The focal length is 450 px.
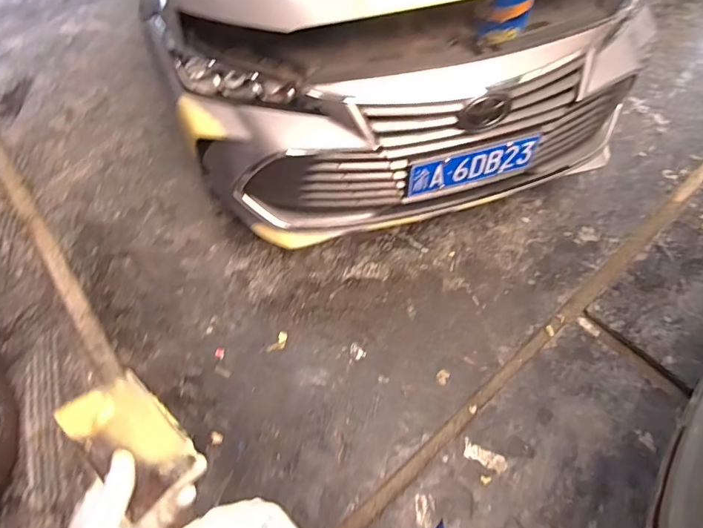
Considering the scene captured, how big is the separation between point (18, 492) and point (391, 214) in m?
1.41

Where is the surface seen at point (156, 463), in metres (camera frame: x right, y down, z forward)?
(-0.167, 0.169, 0.389)

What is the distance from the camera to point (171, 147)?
2.26 meters

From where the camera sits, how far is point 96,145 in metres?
2.14

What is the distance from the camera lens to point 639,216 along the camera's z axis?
6.151 feet

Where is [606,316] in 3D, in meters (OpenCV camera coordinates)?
(0.896, 0.182, 1.654)

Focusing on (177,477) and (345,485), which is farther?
(345,485)

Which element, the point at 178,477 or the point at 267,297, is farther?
the point at 267,297

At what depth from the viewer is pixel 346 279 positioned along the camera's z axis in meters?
1.74

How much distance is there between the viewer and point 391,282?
1.72 metres

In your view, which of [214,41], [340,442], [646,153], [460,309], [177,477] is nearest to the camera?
[177,477]

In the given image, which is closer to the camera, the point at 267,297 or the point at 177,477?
the point at 177,477

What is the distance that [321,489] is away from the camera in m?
1.36

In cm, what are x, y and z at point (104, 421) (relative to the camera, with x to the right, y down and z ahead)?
(-21.8, 13.8, 39.6)

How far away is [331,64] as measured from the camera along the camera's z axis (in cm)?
125.6

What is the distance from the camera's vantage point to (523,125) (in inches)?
54.01

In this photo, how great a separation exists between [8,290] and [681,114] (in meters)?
3.02

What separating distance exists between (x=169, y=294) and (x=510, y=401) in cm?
126.0

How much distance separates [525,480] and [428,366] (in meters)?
0.41

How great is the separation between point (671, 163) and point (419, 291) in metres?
1.31

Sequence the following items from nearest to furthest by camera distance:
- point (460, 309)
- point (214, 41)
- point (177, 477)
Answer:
point (177, 477) < point (214, 41) < point (460, 309)

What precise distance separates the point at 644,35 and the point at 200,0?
4.751 ft

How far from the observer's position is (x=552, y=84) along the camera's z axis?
1339mm
